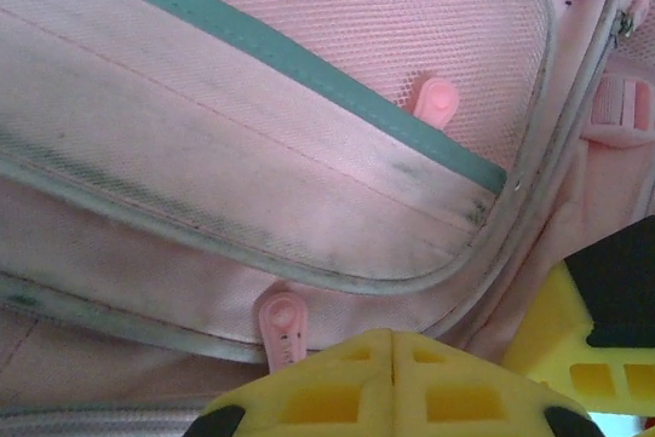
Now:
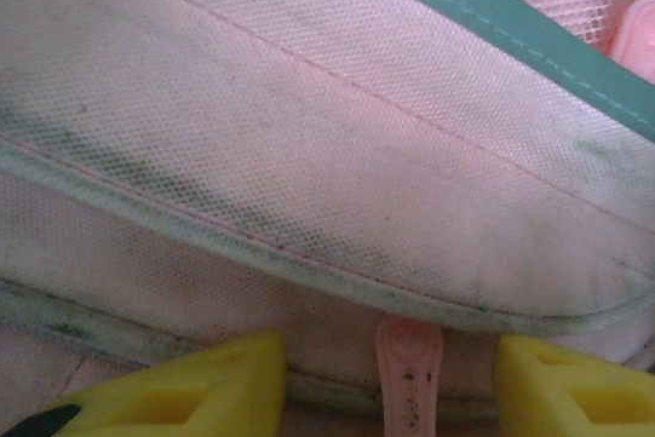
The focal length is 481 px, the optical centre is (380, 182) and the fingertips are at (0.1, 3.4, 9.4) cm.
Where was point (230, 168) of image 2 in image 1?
[162, 176]
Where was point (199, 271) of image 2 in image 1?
[128, 255]
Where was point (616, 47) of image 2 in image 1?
[417, 108]
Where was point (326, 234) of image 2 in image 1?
[227, 219]
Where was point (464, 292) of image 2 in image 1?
[323, 259]
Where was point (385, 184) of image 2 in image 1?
[267, 189]
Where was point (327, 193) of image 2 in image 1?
[228, 193]
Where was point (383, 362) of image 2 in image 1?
[265, 328]
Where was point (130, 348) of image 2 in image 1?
[71, 314]
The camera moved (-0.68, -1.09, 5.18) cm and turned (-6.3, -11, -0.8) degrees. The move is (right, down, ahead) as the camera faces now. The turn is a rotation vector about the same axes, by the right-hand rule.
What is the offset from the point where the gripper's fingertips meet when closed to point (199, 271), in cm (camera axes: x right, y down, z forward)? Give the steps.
Match in image 1: (128, 255)
Lens distortion: small
Without the rotation = (128, 255) rotated by (6.3, 11, 0.8) degrees = (237, 195)
Parallax in y = 195 − 271 = -76 px
Pixels from centre = 195 − 182 = 13 px
Depth = (focal length × move down − pixels from centre × move ahead) ÷ parallax = (481 × (-1.09) − 13 × 5.18) ÷ (-76) = (-524.29 − 67.34) ÷ (-76) = -591.63 ÷ (-76) = 7.8 cm
Right of the camera = (x − centre x) × depth ÷ focal length = (199 − 380) × 7.8 ÷ 481 = -2.9 cm
Down from the camera = (y − centre y) × depth ÷ focal length = (271 − 182) × 7.8 ÷ 481 = 1.4 cm
From the fingertips = (right, down, depth) − fingertips = (-2.9, 1.4, 7.8) − (0.1, 3.4, 9.4) = (-3.0, -2.0, -1.6) cm
Between the fingers? no
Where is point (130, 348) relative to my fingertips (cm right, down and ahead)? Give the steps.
Match in image 1: (71, 314)
Lens distortion: small
Without the rotation = (71, 314) rotated by (6.3, 11, 0.8) degrees = (192, 246)
Parallax in y = 246 − 348 = -102 px
Pixels from centre = 246 − 182 = 64 px
Depth = (focal length × move down − pixels from centre × move ahead) ÷ parallax = (481 × (-1.09) − 64 × 5.18) ÷ (-102) = (-524.29 − 331.52) ÷ (-102) = -855.81 ÷ (-102) = 8.4 cm
Right of the camera = (x − centre x) × depth ÷ focal length = (130 − 380) × 8.4 ÷ 481 = -4.4 cm
Down from the camera = (y − centre y) × depth ÷ focal length = (348 − 182) × 8.4 ÷ 481 = 2.9 cm
From the fingertips = (right, down, depth) − fingertips = (-4.4, 2.9, 8.4) − (0.1, 3.4, 9.4) = (-4.5, -0.5, -1.0) cm
Between the fingers? maybe
